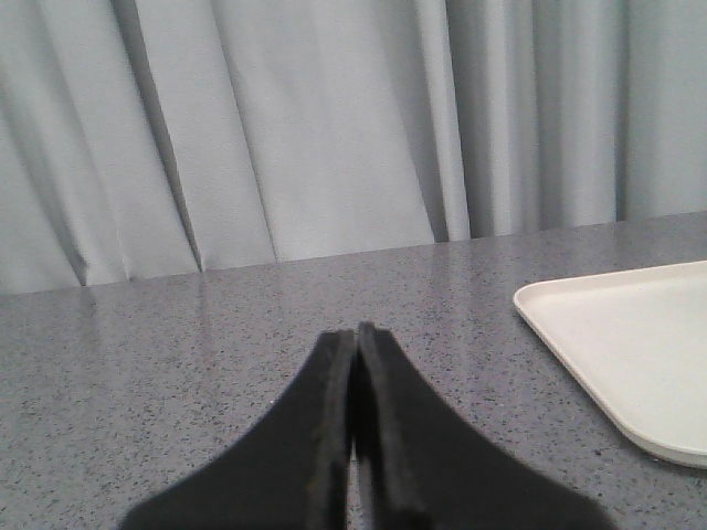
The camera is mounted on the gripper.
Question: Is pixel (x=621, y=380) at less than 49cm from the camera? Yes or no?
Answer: Yes

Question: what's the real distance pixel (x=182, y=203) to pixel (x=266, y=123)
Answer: 13.9cm

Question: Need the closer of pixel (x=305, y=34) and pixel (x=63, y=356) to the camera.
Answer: Pixel (x=63, y=356)

